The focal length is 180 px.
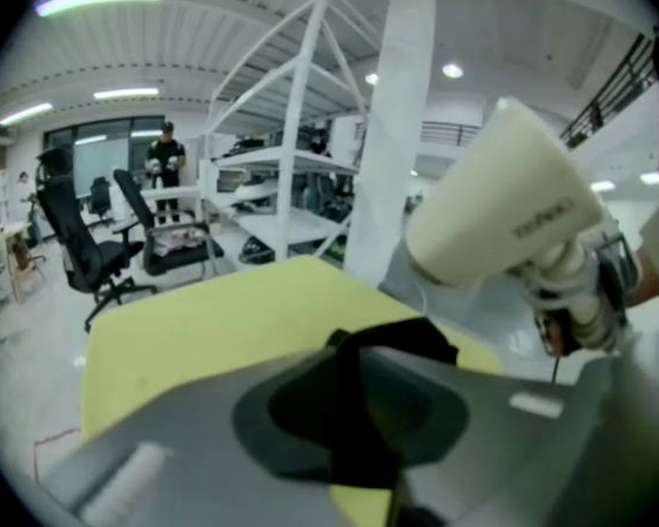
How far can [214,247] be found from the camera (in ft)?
3.623

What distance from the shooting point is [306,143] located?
5.917 meters

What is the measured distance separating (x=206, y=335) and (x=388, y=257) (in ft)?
3.582

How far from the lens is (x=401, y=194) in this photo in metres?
0.962

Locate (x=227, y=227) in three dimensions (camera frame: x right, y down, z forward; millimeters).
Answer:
(-1520, -532, 2434)

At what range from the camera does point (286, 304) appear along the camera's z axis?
0.380m

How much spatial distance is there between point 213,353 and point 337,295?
0.288m

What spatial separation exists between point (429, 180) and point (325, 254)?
5.824 metres

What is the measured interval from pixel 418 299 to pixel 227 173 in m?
5.312

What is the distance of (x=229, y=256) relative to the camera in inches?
62.11

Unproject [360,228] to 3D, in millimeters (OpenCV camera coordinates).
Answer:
(181, -211, 1029)

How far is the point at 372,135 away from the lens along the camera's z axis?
0.805m

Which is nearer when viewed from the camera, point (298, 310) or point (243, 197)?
point (298, 310)

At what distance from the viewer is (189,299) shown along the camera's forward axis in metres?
0.337

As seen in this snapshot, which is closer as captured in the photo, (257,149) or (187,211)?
(187,211)

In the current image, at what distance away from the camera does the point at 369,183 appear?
908 mm

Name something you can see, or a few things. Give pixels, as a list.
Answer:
- person [165,153]

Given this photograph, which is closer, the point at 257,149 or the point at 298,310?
the point at 298,310
